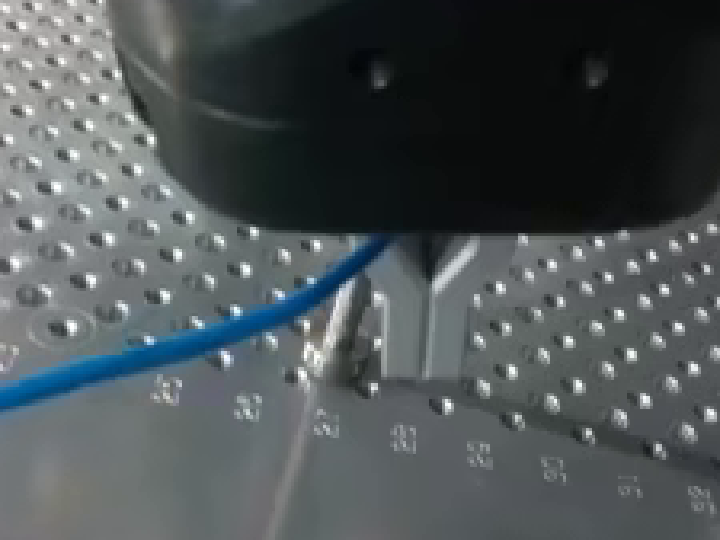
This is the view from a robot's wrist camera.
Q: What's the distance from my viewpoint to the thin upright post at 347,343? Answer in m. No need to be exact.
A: About 0.25m from the camera.
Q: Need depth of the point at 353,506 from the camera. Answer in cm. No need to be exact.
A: 22cm from the camera.
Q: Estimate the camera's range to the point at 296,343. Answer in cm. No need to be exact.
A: It's roughly 26cm from the lens.
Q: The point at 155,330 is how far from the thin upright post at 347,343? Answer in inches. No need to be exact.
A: Roughly 2in.
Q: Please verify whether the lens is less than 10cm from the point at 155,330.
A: No.
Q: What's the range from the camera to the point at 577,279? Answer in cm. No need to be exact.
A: 32cm, roughly.
